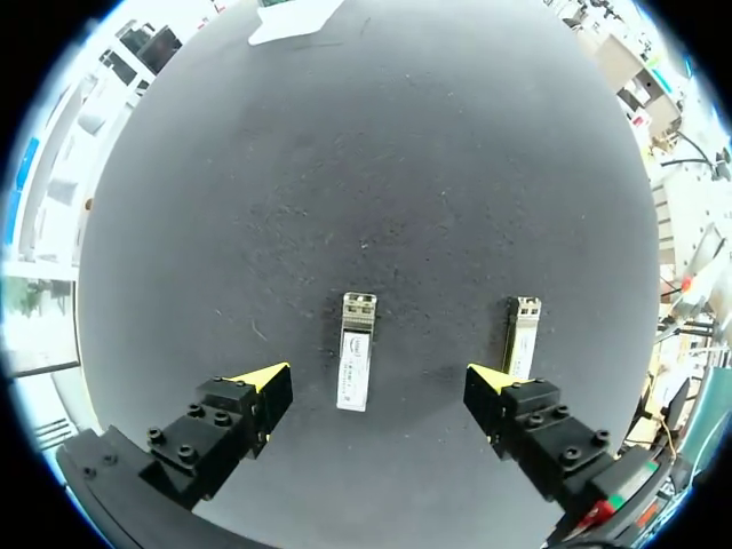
**Question:** Teleop here, how wide is the module so I can set the jaws, in m?
**Answer:** about 0.014 m

**Question:** Depth reading at the module, in m?
**Answer:** about 0.101 m

